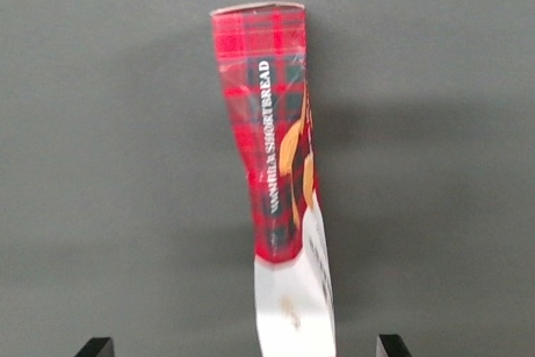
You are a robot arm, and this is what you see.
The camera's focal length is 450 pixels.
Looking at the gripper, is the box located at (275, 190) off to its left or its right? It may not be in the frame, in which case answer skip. right
